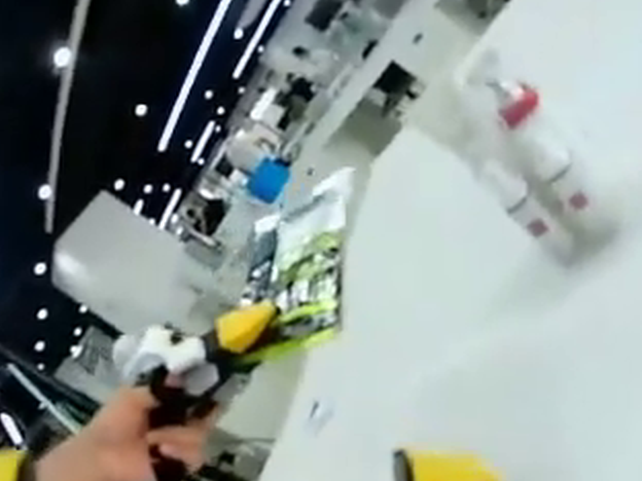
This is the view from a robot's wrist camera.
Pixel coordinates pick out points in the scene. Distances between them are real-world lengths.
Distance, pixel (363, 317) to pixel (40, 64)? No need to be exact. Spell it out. three hundred twenty-two centimetres
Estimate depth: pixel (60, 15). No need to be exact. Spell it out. two hundred forty-four centimetres
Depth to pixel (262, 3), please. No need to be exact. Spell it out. five hundred fifty-two centimetres
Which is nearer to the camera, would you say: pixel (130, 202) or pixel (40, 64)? pixel (40, 64)
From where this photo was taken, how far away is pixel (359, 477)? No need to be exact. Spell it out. forty centimetres
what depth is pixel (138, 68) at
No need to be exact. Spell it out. four hundred five centimetres
